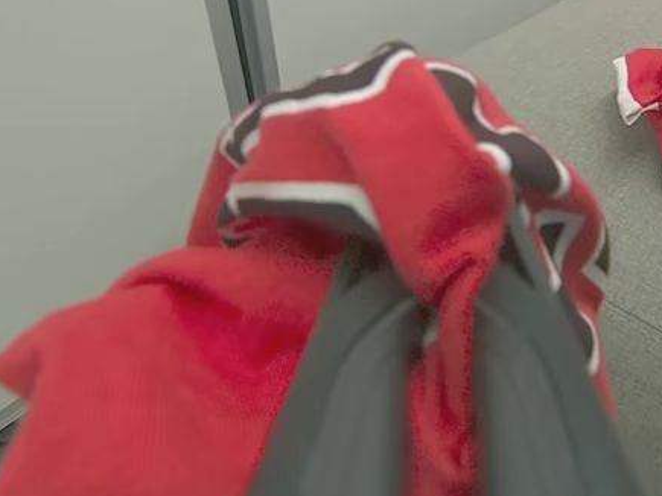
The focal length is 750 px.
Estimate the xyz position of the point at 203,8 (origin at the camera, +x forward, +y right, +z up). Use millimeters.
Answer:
(749, -128, 241)

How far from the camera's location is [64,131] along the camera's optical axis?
2.334 feet

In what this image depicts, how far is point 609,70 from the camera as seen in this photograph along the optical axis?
55.8 centimetres

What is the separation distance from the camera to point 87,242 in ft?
2.554

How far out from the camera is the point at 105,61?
2.316ft

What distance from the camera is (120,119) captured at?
0.742 metres

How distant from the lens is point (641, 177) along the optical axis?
45.5 centimetres

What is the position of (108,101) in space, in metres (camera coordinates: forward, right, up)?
(0.726, -0.205, 0.139)

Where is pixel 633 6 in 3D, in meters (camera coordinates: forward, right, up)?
(0.653, 0.290, 0.228)

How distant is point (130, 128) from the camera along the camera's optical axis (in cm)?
75.3

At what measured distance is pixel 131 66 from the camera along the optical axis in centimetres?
72.6

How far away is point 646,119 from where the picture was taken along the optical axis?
19.48 inches
